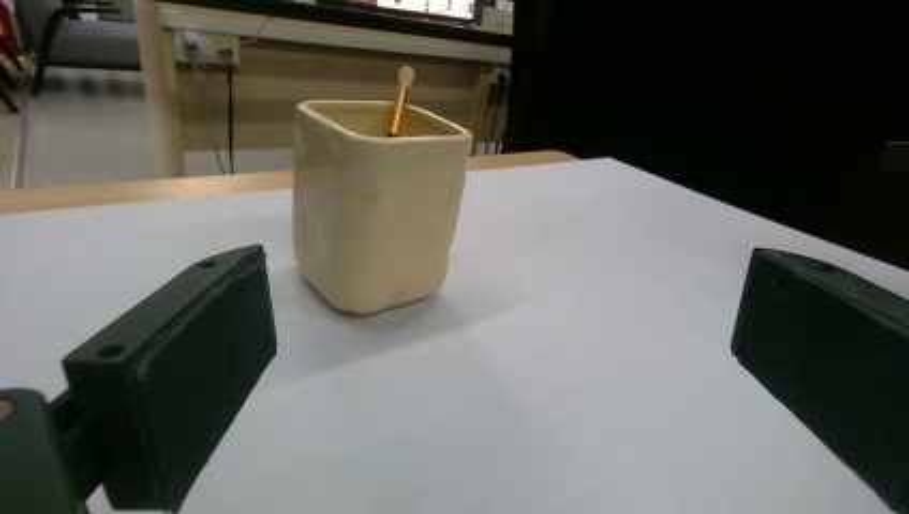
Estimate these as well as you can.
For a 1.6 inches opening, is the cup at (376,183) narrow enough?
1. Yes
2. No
2. No

